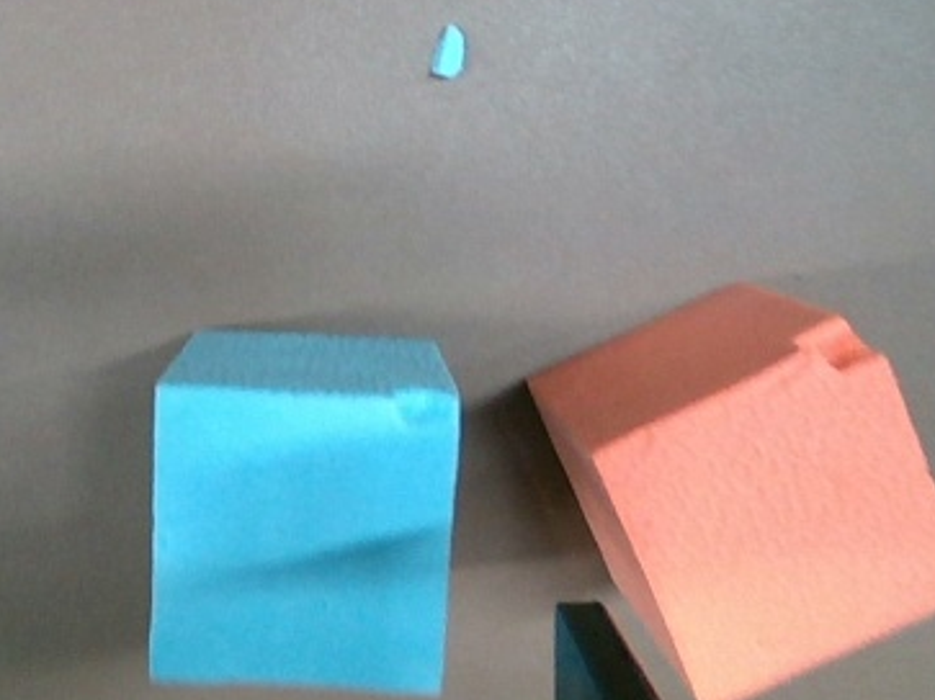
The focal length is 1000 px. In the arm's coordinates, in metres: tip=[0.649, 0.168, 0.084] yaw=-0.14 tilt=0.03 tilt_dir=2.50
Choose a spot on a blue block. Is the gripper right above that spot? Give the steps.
Blue block: pixel (302, 513)
Going straight down, the gripper lands at: (278, 536)
Gap right in the image ≈ 0.004 m
Gap up in the image ≈ 0.005 m
Image right, in the arm's axes = (cos(yaw), sin(yaw)) = (cos(-0.14), sin(-0.14)) = (0.990, -0.140)
Image up, in the arm's axes = (-sin(yaw), cos(yaw)) = (0.140, 0.990)
Move = gap right × image right + gap up × image up = 0.004 × (0.990, -0.140) + 0.005 × (0.140, 0.990) = (0.005, 0.004) m
New position = tip + move = (0.649, 0.168) + (0.005, 0.004) = (0.654, 0.172) m
Distance to move = √(0.005² + 0.004²) = 0.006 m
Lined up (within 0.02 m)? 0.006 < 0.02, so yes
